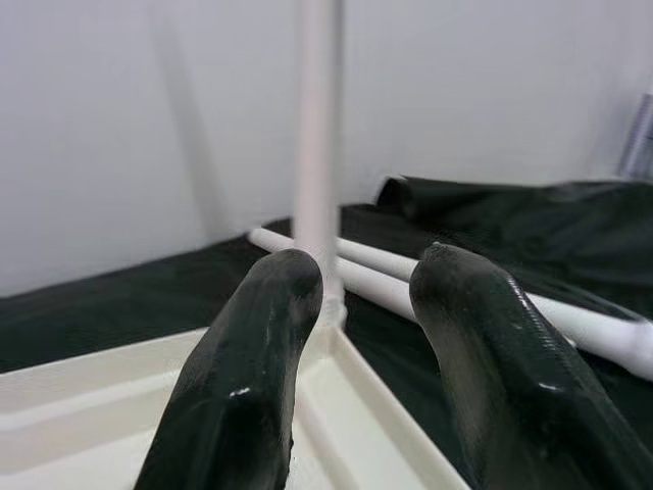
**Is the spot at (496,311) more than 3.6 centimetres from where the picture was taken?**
Yes

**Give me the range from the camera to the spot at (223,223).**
52.6 centimetres

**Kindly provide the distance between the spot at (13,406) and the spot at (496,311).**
28.4 centimetres

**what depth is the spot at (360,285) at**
39.1 centimetres

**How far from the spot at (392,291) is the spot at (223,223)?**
25.8 centimetres

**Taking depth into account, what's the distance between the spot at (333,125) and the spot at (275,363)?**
23.2 centimetres

